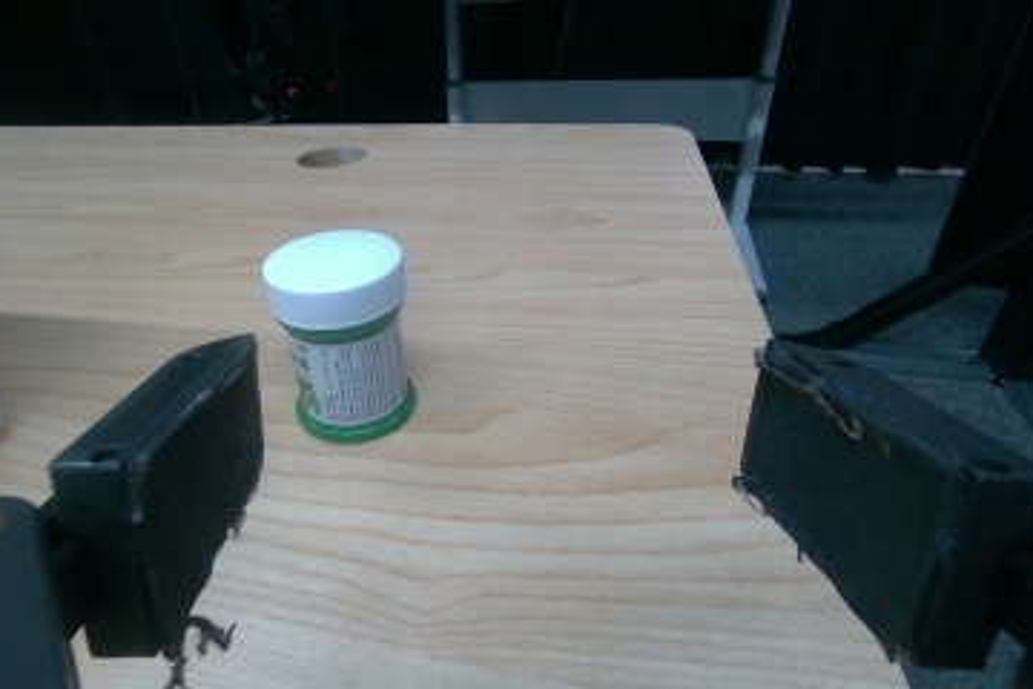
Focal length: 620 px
how long the small bottle at (x=334, y=274) in real life
Report lengths in centimetres. Tell me briefly. It measures roughly 6.4 cm.
Find the distance between the small bottle at (x=334, y=274) and the camera. Report lengths in centimetres. Tell me briefly. 17.0 cm from the camera.
check: width of the small bottle at (x=334, y=274) < 5 cm? yes
